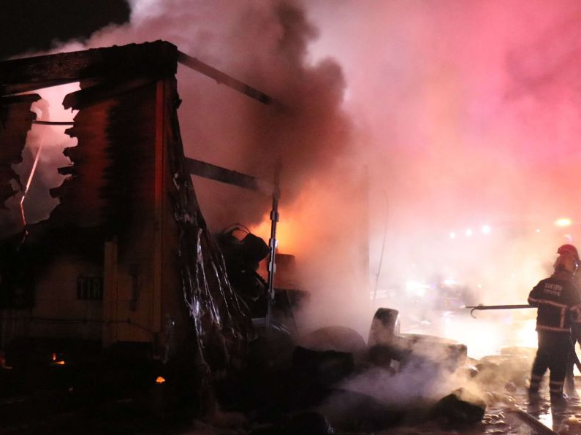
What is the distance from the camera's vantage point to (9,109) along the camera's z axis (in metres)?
5.37

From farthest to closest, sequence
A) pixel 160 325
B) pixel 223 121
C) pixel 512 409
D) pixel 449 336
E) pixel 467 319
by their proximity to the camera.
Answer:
pixel 467 319, pixel 449 336, pixel 223 121, pixel 512 409, pixel 160 325

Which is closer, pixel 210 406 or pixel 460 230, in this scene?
pixel 210 406

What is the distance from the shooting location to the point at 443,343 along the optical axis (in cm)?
706

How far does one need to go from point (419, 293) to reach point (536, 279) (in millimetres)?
7354

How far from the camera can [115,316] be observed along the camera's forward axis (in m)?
4.65

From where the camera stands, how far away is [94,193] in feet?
16.4

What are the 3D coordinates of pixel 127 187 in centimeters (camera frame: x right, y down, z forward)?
(-147, -27, 484)

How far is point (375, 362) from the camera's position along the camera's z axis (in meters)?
6.60

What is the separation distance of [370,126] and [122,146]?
277 inches

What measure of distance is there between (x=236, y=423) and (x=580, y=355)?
7.66 meters

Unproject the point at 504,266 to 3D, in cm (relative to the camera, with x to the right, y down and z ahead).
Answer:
(1019, 239, 2775)

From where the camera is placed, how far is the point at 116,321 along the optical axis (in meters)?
4.64

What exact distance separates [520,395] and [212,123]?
555cm

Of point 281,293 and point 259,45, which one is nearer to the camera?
point 281,293

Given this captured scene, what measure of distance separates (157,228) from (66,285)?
115 cm

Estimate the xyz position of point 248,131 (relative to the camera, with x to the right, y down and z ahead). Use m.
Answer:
(-0.65, -1.32, 8.53)

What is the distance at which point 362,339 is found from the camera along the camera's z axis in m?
7.00

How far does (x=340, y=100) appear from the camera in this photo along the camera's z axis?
988 cm

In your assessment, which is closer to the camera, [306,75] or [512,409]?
[512,409]

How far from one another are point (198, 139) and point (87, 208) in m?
3.53

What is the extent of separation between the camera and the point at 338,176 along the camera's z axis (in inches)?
385

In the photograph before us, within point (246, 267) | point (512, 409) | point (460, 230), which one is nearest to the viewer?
point (512, 409)
